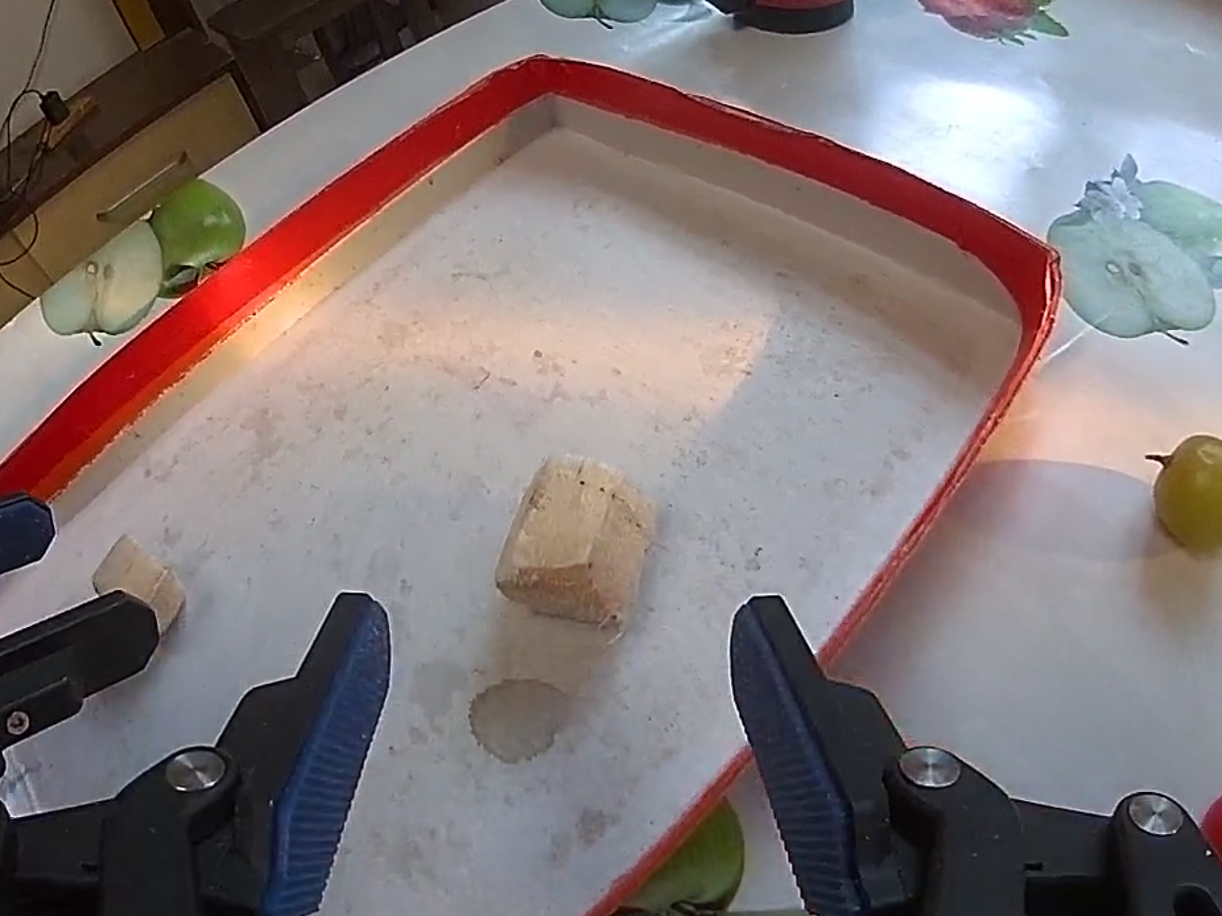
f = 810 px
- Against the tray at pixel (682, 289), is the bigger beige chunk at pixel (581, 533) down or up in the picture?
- Down
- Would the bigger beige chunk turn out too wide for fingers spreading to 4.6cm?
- No
